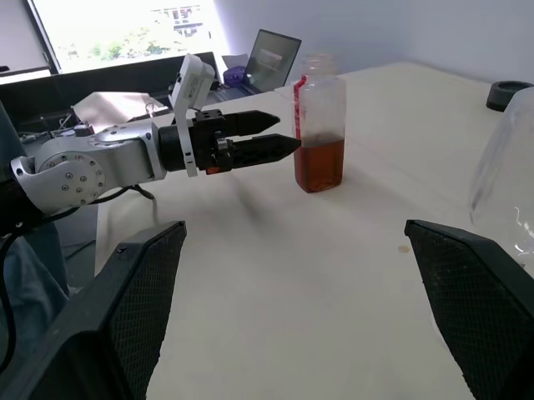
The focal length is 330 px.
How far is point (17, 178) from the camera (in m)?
0.30
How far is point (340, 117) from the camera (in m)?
0.37
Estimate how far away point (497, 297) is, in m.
0.06
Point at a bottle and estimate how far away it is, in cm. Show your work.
Location: (319, 93)
Opposite edges: (319, 54), (319, 191)
Span in the image = 191 − 54 = 137 px
Physical span ≈ 15.9 cm
Distance from the camera = focal length × physical span / span in the image = 330 × 15.9 / 137 = 38.3 cm
